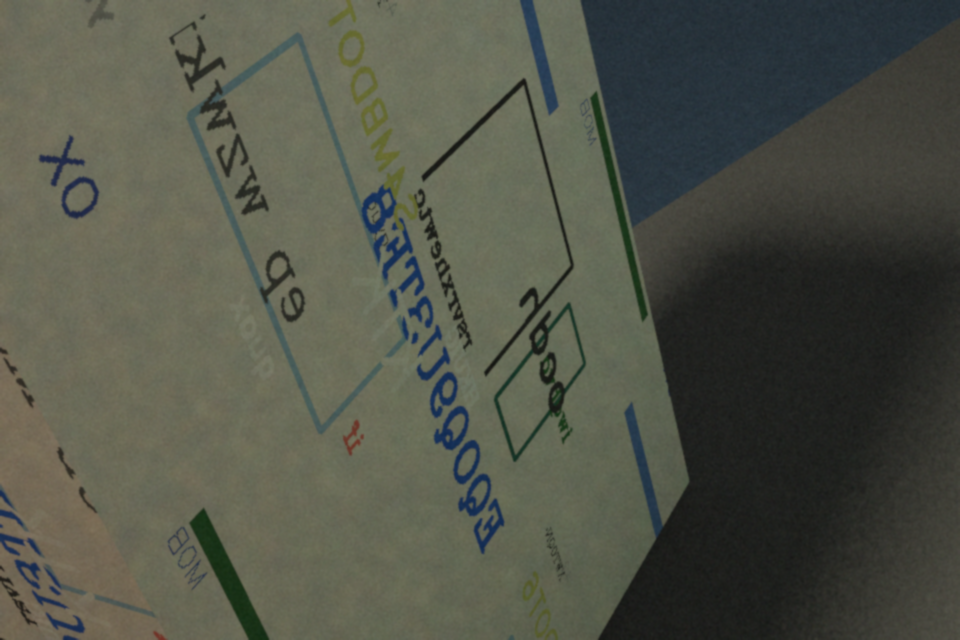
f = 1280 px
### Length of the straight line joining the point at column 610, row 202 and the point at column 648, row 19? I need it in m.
about 2.232 m

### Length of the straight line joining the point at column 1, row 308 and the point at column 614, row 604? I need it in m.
about 0.203 m

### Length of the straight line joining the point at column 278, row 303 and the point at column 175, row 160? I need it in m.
about 0.033 m

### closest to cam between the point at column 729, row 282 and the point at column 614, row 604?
the point at column 614, row 604

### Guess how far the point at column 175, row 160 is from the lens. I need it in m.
about 0.191 m

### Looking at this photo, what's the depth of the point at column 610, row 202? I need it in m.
about 0.308 m

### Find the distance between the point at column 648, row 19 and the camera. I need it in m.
about 2.451 m

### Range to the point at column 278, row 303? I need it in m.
about 0.212 m

